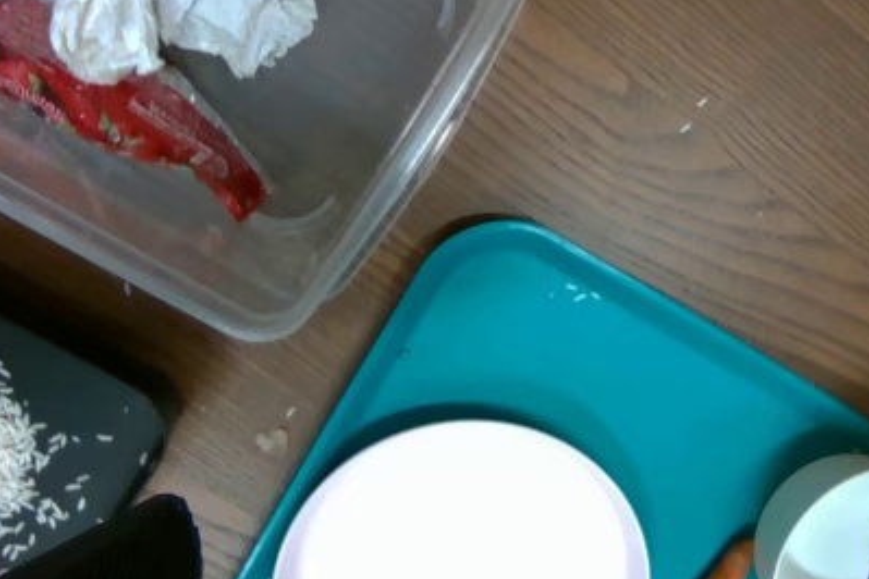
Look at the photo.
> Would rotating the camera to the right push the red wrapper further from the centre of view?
yes
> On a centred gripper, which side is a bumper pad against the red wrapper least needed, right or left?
right
